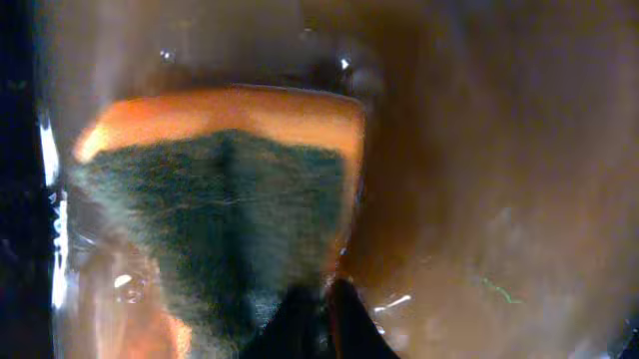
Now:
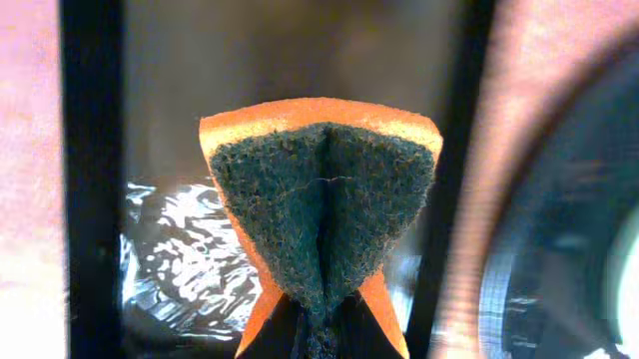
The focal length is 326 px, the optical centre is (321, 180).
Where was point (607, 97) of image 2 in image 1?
out of view
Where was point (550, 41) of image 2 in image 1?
out of view
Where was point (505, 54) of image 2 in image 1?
out of view
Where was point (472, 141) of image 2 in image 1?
out of view
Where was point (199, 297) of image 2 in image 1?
out of view
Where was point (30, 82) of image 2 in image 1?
out of view
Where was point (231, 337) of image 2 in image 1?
out of view
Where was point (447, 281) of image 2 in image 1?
out of view
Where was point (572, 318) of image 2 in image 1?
out of view
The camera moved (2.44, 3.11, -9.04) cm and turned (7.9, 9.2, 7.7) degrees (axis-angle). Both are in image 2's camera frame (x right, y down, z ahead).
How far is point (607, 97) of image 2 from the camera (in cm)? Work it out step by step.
In image 1: out of view, so can't triangulate
Depth ≈ 19.7 cm
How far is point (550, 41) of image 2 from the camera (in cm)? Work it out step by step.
In image 1: out of view, so can't triangulate
Depth ≈ 18.8 cm
